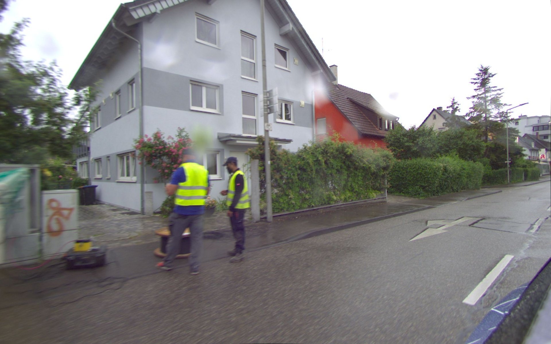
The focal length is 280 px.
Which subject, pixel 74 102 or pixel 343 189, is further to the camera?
pixel 343 189

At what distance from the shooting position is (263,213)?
8254 millimetres

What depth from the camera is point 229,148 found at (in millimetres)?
13171

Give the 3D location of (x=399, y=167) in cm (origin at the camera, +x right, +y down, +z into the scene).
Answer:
(749, -7, 1678)

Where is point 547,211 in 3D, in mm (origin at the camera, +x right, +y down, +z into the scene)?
(10635, 1573, 11002)

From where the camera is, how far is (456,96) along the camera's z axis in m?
36.8

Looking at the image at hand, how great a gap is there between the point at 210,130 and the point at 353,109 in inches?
561

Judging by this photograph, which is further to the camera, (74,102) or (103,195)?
(103,195)

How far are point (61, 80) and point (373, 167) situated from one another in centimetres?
1049

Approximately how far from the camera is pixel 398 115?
984 inches

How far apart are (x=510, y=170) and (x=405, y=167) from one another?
24822mm

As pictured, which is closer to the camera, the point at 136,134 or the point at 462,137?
the point at 136,134

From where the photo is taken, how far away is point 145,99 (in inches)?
421

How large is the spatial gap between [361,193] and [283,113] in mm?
6470

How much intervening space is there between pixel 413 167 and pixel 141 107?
46.9 feet

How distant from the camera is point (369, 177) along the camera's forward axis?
39.3 feet

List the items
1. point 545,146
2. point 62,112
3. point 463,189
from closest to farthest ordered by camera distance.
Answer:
point 62,112, point 463,189, point 545,146

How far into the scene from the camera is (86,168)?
64.6 feet

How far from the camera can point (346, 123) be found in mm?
21477

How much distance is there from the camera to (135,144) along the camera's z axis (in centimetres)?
1017

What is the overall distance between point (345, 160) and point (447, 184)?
392 inches

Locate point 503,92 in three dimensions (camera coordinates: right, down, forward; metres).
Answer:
(28.43, -8.99, 34.92)

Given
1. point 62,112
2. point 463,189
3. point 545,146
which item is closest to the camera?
point 62,112
